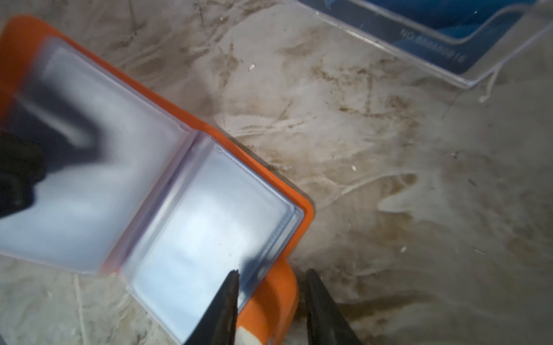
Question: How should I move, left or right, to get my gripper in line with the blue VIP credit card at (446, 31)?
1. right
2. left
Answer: 1

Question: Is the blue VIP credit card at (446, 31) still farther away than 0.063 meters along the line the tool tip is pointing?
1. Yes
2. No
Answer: 2

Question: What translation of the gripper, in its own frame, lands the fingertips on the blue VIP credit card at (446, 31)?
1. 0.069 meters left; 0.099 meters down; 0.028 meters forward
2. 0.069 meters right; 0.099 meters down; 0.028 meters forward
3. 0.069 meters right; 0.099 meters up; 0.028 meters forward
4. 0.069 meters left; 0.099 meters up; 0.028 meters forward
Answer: 3

